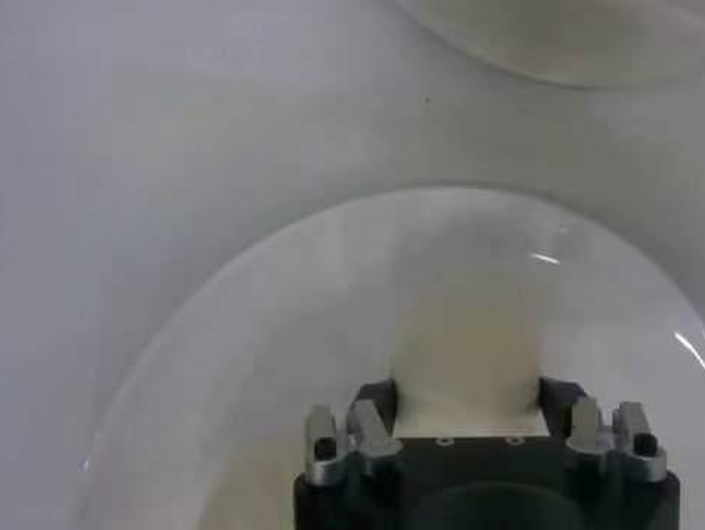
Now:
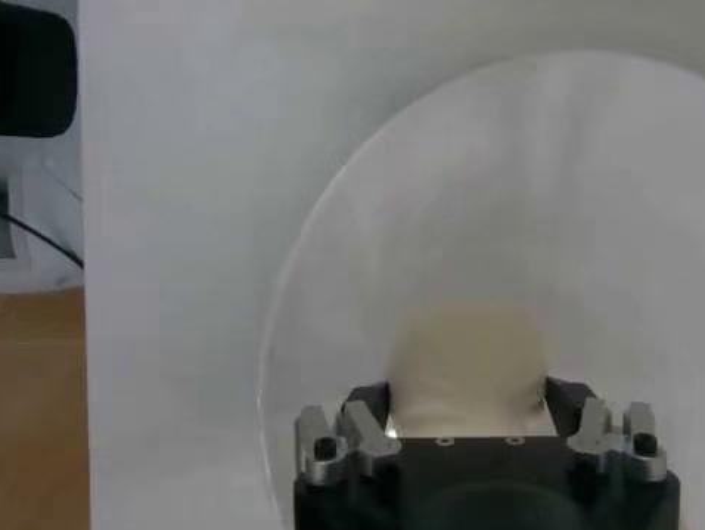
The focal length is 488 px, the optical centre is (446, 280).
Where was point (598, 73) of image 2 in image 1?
[467, 203]
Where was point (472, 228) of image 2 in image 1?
[333, 353]
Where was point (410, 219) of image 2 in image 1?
[263, 346]
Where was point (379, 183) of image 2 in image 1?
[226, 313]
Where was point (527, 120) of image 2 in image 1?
[391, 248]
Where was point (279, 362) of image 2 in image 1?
[103, 501]
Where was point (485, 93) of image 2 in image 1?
[343, 223]
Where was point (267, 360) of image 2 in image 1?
[88, 501]
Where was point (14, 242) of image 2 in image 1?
out of view
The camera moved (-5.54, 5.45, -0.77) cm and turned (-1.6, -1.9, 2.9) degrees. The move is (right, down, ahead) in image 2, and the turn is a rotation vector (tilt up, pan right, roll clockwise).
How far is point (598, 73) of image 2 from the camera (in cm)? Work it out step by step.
In image 1: (467, 203)
Lens distortion: small
With the camera's turn undone = (467, 203) rotated by (1.6, 1.9, -2.9) degrees = (479, 187)
Parallax in x = 479 - 598 = -119 px
Pixels from centre = 479 - 446 = 33 px
Depth = (focal length · move right - pixels from centre · move ahead) / parallax = (488 · (-5.54) - 33 · (-0.77)) / (-119) = (-2703.52 - (-25.41)) / (-119) = -2678.11 / (-119) = 22.5 cm
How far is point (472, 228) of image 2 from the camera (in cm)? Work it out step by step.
In image 1: (333, 353)
Lens distortion: small
With the camera's turn undone = (333, 353) rotated by (1.6, 1.9, -2.9) degrees = (354, 344)
Parallax in x = 354 - 472 = -118 px
Pixels from centre = 354 - 446 = -92 px
Depth = (focal length · move right - pixels from centre · move ahead) / parallax = (488 · (-5.54) - (-92) · (-0.77)) / (-118) = (-2703.52 - 70.84) / (-118) = -2774.36 / (-118) = 23.5 cm
